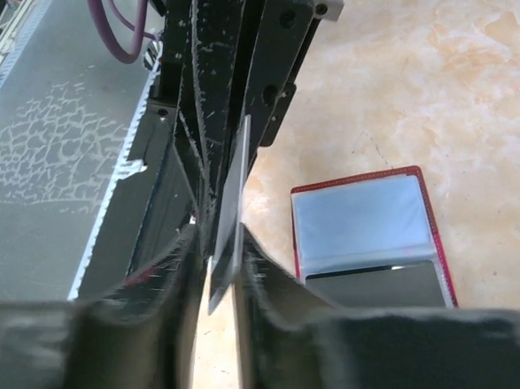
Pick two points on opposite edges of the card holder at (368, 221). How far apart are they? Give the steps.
True size: about 10.2 cm
Edge pixels: (294, 259), (438, 235)
Apparent size = sqrt((438 - 294)^2 + (259 - 235)^2) = 146 px
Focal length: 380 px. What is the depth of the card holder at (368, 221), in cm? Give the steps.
Depth = focal length * true size / apparent size = 380 * 10.2 / 146 = 26.5 cm
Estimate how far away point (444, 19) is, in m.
0.361
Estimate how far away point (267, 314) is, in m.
0.071
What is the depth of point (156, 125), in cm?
44.7
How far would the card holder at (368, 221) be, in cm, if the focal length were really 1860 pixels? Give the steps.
Depth = focal length * true size / apparent size = 1860 * 10.2 / 146 = 129.9 cm
